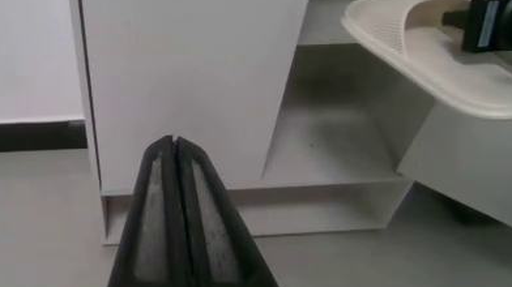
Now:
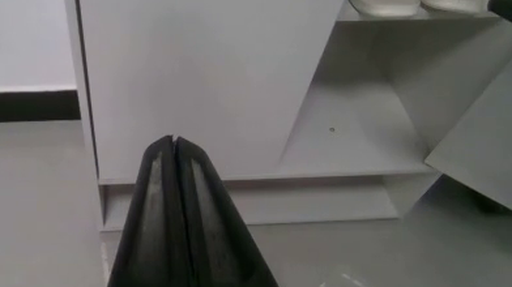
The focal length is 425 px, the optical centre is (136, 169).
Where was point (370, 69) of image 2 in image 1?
[344, 95]
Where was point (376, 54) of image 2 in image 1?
[349, 81]
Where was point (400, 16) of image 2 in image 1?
[355, 38]
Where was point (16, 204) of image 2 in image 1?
[25, 222]
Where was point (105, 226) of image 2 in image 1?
[107, 239]
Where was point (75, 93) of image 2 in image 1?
[79, 123]
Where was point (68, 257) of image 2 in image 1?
[74, 269]
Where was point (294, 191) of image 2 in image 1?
[282, 205]
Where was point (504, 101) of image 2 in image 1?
[454, 108]
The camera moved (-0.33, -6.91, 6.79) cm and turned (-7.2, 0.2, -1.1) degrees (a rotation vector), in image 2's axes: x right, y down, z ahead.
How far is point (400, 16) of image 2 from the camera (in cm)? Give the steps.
Same point in image 1: (355, 38)
Lens distortion: too large to triangulate
Estimated depth ≈ 49.4 cm
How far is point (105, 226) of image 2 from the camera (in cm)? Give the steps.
Same point in image 1: (107, 239)
Lens distortion: small
With the camera's turn undone = (107, 239) rotated by (7.2, -0.2, 1.1) degrees = (105, 184)
Parallax in y = 184 - 226 = -42 px
Pixels from centre = 184 - 169 = 15 px
Depth = (focal length × move down - pixels from centre × move ahead) / parallax = (425 × (-6.91) - 15 × 6.79) / (-42) = (-2936.75 - 101.85) / (-42) = -3038.6 / (-42) = 72.3 cm
